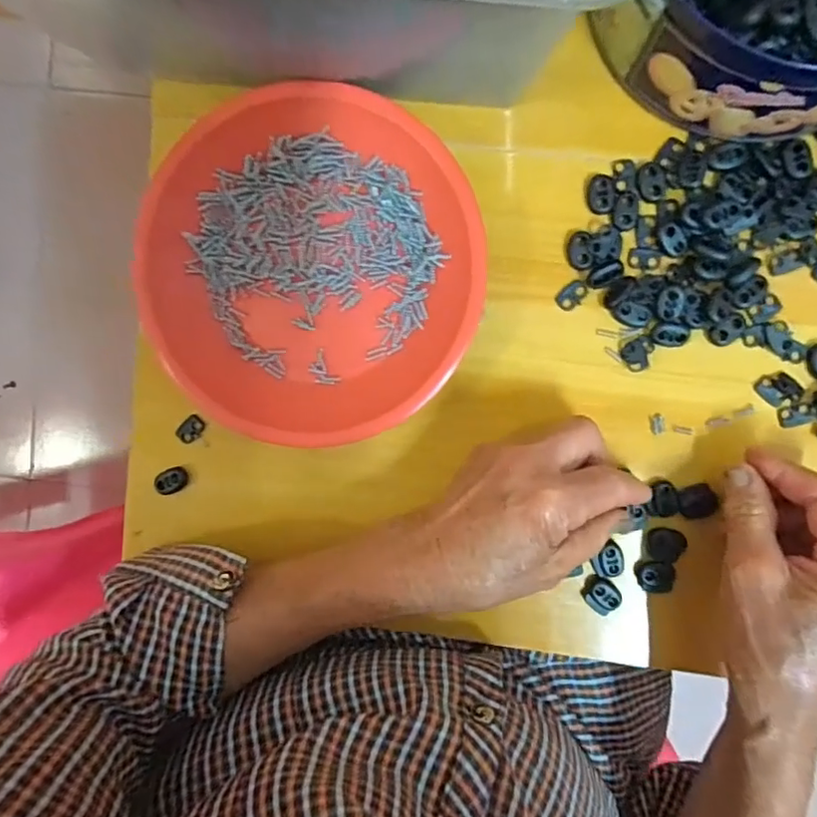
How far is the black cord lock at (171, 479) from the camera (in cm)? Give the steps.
Opposite edges: (153, 481), (190, 481)
True size ~ 2.3 cm
Size in pixels = 190 - 153 = 37 px
Focal length ~ 560 px
Depth = focal length * true size / size in pixels = 560 * 2.3 / 37 = 34.8 cm
